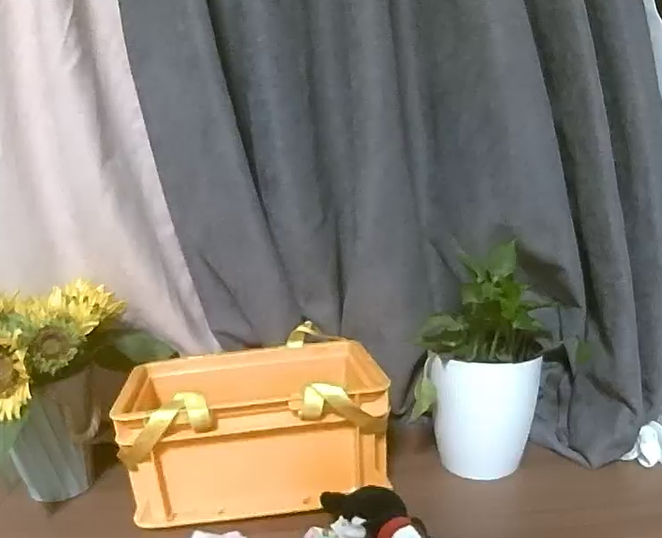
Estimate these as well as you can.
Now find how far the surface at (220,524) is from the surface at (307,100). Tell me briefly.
Around 20.9 inches.
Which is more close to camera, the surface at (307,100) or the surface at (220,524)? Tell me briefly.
Going with the surface at (220,524).
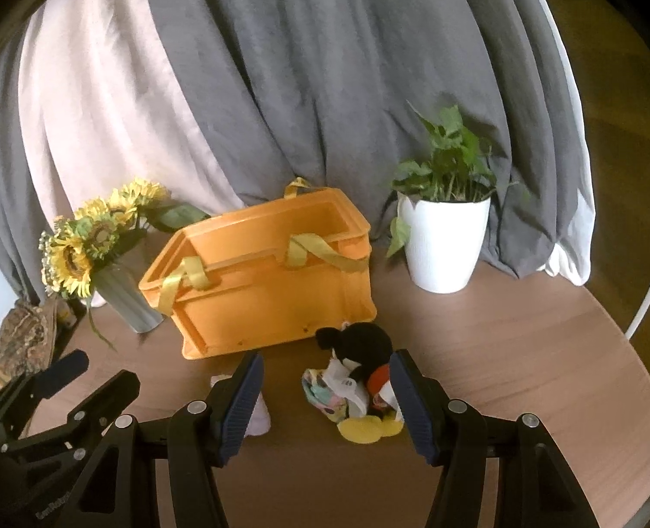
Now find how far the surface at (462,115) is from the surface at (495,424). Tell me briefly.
Around 16.4 inches.
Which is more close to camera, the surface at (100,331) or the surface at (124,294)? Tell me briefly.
Going with the surface at (124,294).
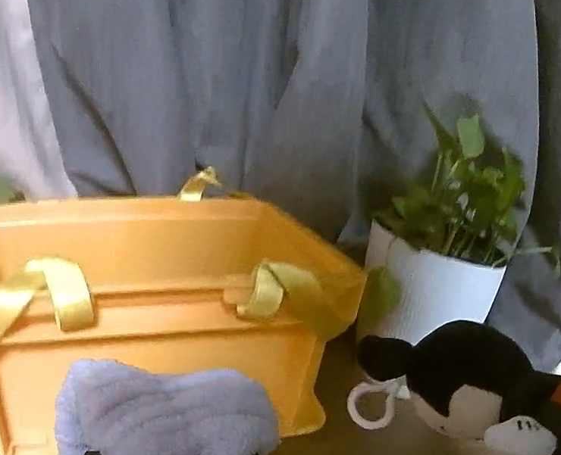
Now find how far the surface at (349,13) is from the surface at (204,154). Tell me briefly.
Around 8.2 inches.
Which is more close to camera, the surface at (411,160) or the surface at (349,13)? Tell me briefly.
Going with the surface at (349,13).
